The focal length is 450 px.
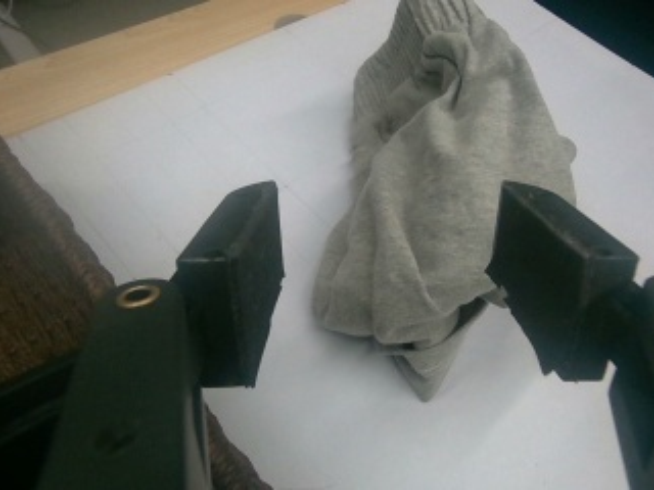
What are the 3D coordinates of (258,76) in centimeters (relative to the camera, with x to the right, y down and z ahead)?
(-5.8, -14.6, 39.0)

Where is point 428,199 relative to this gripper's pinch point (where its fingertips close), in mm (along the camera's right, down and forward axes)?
(35, -18, 105)

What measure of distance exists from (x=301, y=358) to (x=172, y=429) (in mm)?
217

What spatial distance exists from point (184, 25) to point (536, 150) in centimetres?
37.2

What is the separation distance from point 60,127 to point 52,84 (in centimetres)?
6.7

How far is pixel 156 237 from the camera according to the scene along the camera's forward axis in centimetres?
30.1

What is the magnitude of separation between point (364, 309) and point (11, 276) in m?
0.21

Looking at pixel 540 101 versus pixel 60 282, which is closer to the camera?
pixel 540 101

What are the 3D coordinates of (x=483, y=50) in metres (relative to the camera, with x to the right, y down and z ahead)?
(0.084, -0.105, 0.232)

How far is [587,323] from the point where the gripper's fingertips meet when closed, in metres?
0.05

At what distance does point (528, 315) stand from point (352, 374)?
18.4 centimetres

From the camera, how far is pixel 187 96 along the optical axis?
0.37 m

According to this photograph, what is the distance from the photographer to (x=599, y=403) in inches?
10.38

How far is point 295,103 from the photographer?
1.236ft

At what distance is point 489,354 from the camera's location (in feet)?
0.91

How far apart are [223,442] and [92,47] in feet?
1.34

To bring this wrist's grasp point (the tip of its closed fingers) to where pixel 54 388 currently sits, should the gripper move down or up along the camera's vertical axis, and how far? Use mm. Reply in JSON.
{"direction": "down", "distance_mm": 27}

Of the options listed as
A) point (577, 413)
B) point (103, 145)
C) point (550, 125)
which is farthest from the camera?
point (103, 145)

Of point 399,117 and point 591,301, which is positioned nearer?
point 591,301

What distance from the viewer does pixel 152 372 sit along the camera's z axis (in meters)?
0.06

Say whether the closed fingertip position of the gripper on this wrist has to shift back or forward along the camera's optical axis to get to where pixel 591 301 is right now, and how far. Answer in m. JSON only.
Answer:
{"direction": "back", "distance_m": 0.031}

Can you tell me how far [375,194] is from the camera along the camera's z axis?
23.7 cm

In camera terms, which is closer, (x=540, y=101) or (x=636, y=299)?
(x=636, y=299)

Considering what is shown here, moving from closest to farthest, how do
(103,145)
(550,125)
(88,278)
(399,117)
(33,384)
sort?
(33,384) → (88,278) → (550,125) → (399,117) → (103,145)

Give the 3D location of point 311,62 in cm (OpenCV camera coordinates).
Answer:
(-1.3, -16.7, 40.6)

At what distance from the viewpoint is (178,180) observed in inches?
12.84

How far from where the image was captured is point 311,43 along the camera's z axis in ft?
1.38
